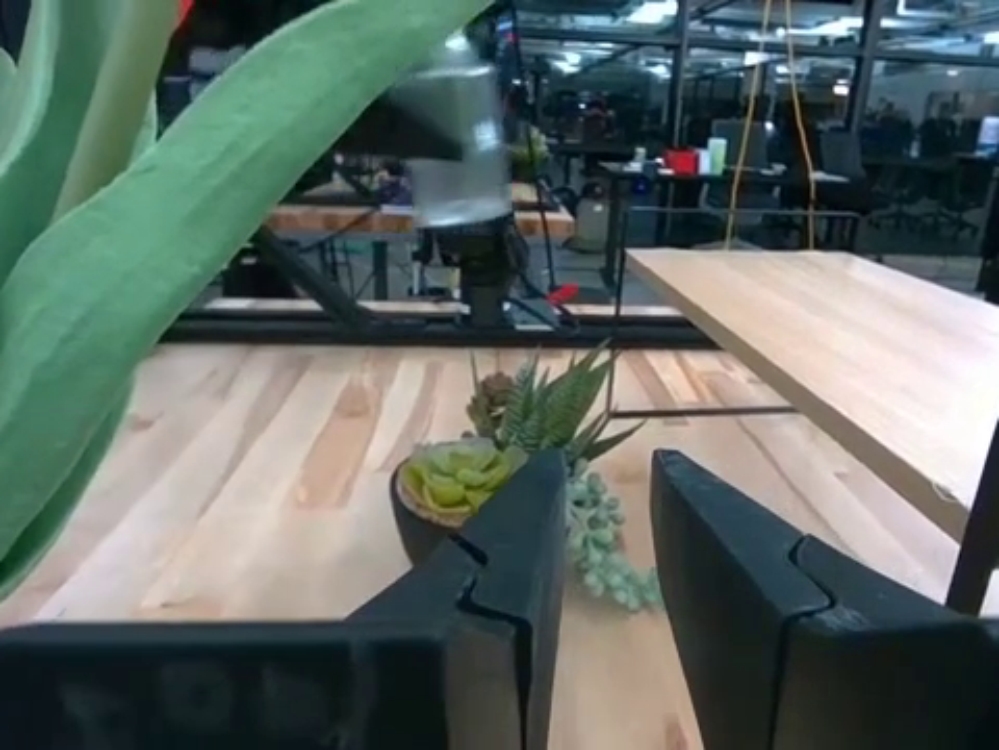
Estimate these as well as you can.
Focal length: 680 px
Operator: depth of the green stem at pixel (148, 34)
(Unit: cm)
Robot: 7.0 cm
Operator: What distance is the small potted plant at pixel (527, 409) from the camera at, in cm?
Robot: 36.4 cm
Operator: Would a move to the left bring the gripper in line with the green stem at pixel (148, 34)? (yes/no)
Robot: Yes
Operator: What's the vertical misalignment between the gripper heading and the green stem at pixel (148, 34), seen in the wrist cam, in cm?
Robot: 6.4 cm up
Operator: Is the robot's tool lined up with the small potted plant at pixel (527, 409), allowing 4.4 cm of error? (yes/no)
Robot: No
